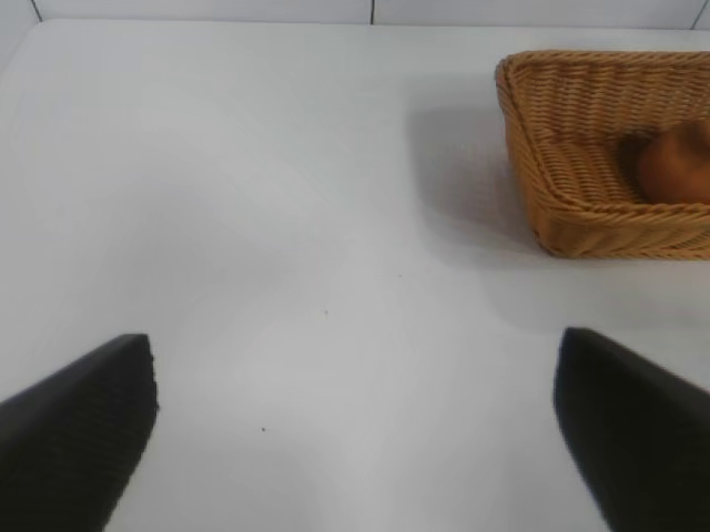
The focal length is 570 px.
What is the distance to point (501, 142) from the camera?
0.562 metres

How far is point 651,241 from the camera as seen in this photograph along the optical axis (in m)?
0.422

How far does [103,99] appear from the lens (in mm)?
580

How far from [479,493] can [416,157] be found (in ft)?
1.005

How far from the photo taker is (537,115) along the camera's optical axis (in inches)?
21.16

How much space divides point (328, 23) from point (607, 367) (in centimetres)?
66.3

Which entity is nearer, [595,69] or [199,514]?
[199,514]

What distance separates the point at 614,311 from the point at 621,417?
1.212 feet

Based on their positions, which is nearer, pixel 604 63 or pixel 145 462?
pixel 145 462

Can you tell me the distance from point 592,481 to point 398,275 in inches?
13.54

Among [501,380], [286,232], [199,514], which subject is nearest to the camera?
[199,514]

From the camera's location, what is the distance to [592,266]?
46.6 cm

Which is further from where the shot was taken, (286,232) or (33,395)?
(286,232)

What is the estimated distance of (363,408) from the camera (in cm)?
37.8

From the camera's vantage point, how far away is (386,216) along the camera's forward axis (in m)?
0.494

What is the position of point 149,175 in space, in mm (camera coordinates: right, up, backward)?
(-190, 67, -513)

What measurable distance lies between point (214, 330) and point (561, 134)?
367mm

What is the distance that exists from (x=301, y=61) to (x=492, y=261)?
1.069ft

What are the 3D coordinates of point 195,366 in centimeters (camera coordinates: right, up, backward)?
(-11.4, -7.9, -39.4)

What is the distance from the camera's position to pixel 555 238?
0.429m

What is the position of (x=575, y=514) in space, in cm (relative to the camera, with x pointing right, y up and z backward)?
(12.5, -15.5, -34.0)

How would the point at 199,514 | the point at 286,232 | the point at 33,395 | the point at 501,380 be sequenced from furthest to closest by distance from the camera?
the point at 286,232
the point at 501,380
the point at 199,514
the point at 33,395

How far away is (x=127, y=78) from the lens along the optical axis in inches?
23.74
